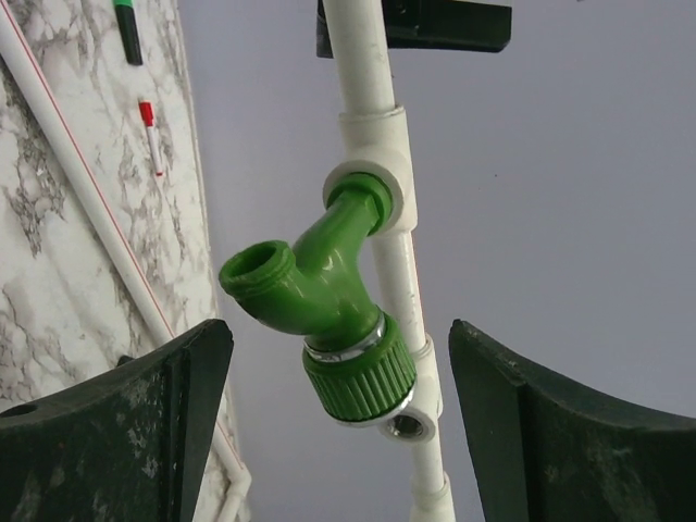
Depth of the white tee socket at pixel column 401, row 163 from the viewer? around 7.9 in
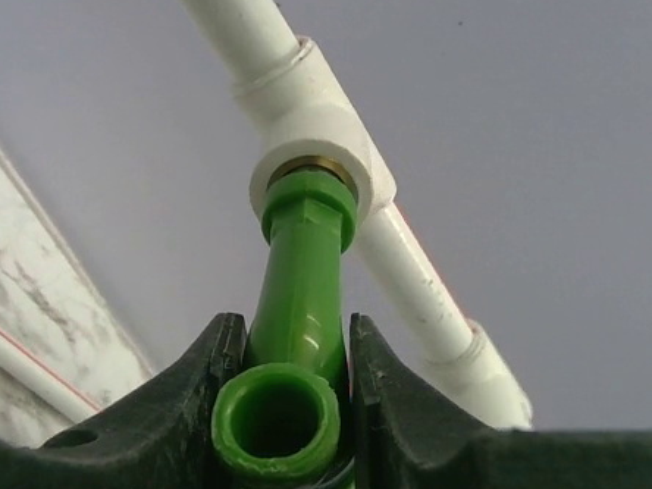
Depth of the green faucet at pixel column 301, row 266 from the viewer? around 4.8 in
